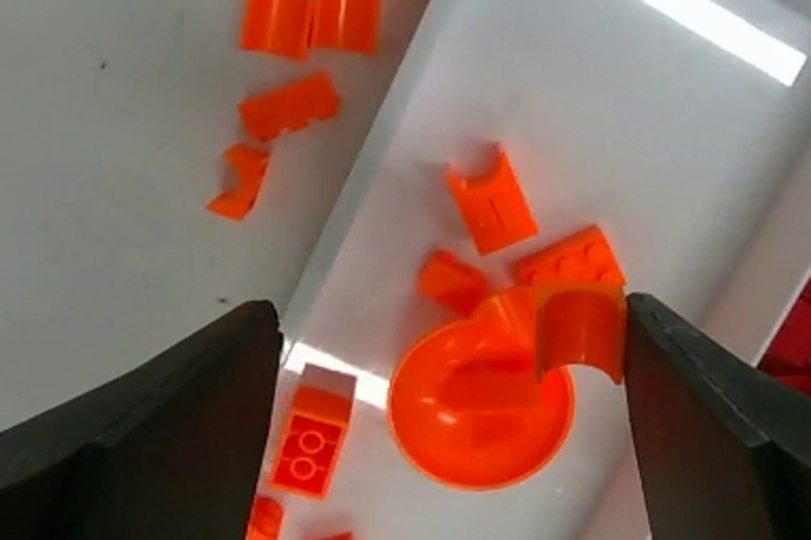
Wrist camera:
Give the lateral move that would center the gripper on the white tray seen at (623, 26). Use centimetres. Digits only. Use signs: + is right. +4.2
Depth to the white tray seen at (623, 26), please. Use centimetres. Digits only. 20.8
